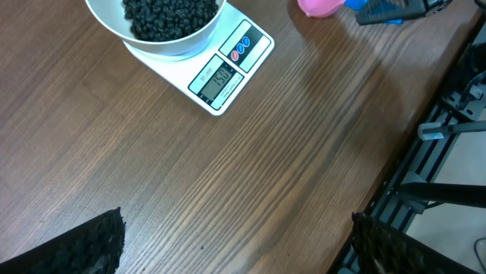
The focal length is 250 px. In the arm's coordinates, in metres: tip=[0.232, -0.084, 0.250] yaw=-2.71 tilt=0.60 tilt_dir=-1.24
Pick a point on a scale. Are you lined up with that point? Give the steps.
Scale: at (209, 72)
Going straight down, the gripper lands at: (230, 187)
Gap right in the picture ≈ -0.033 m
Gap up in the picture ≈ 0.163 m
Picture right, in the arm's axes = (cos(yaw), sin(yaw)) = (cos(-2.71), sin(-2.71)) = (-0.908, -0.418)
Picture up, in the arm's axes = (-sin(yaw), cos(yaw)) = (0.418, -0.908)
Move = gap right × picture right + gap up × picture up = -0.033 × (-0.908, -0.418) + 0.163 × (0.418, -0.908) = (0.098, -0.134) m
Goal = tip + move = (0.232, -0.084) + (0.098, -0.134) = (0.330, -0.218) m
Distance to move = √(0.098² + (-0.134)²) = 0.166 m
Lined up (within 0.02 m)? 0.166 ≥ 0.02, so no
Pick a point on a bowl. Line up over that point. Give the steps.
Bowl: at (169, 49)
Going straight down, the gripper lands at: (230, 187)
Gap right in the picture ≈ -0.077 m
Gap up in the picture ≈ 0.165 m
Picture right, in the arm's axes = (cos(yaw), sin(yaw)) = (cos(-2.71), sin(-2.71)) = (-0.908, -0.418)
Picture up, in the arm's axes = (-sin(yaw), cos(yaw)) = (0.418, -0.908)
Move = gap right × picture right + gap up × picture up = -0.077 × (-0.908, -0.418) + 0.165 × (0.418, -0.908) = (0.139, -0.118) m
Goal = tip + move = (0.232, -0.084) + (0.139, -0.118) = (0.371, -0.202) m
Distance to move = √(0.139² + (-0.118)²) = 0.182 m
Lined up before moving (within 0.02 m)? 0.182 ≥ 0.02, so no
